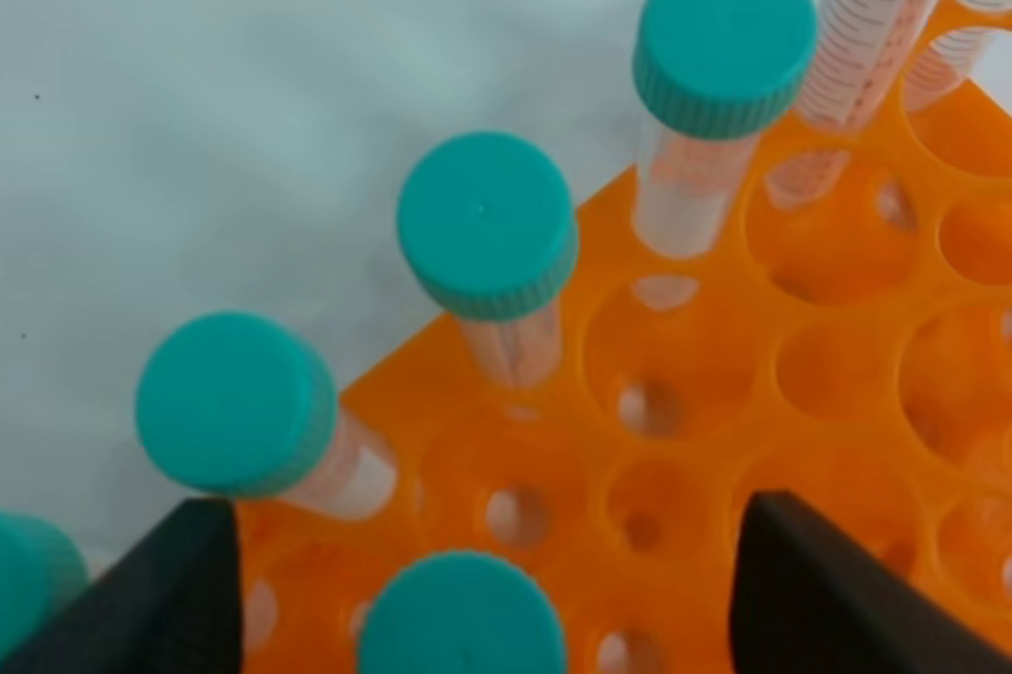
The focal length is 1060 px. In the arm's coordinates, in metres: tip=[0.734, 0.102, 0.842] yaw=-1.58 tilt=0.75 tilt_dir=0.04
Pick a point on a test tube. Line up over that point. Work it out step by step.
Test tube: at (461, 645)
Going straight down, the gripper lands at: (490, 571)
Offset right in the image ≈ -0.003 m
Offset up in the image ≈ -0.009 m
Image right, in the arm's axes = (cos(yaw), sin(yaw)) = (cos(-1.58), sin(-1.58)) = (-0.009, -1.000)
Image up, in the arm's axes = (-sin(yaw), cos(yaw)) = (1.000, -0.009)
Move = offset right × image right + offset up × image up = -0.003 × (-0.009, -1.000) + (-0.009) × (1.000, -0.009) = (-0.009, 0.003) m
New position = tip + move = (0.734, 0.102) + (-0.009, 0.003) = (0.725, 0.105) m
Distance to move = √((-0.009)² + 0.003²) = 0.009 m
Lined up before moving (within 0.02 m)? 0.009 < 0.02, so yes
